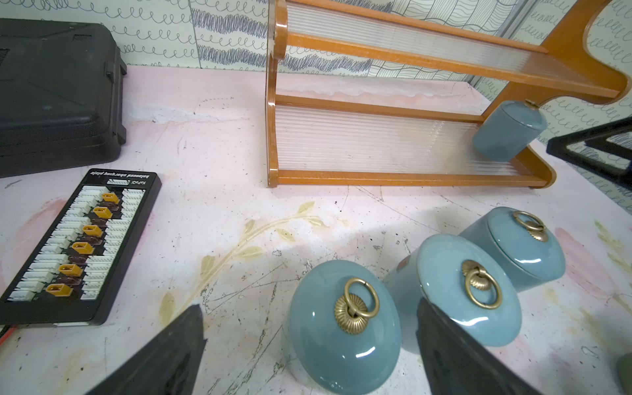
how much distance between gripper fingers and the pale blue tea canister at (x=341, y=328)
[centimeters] It's 4.8 cm.
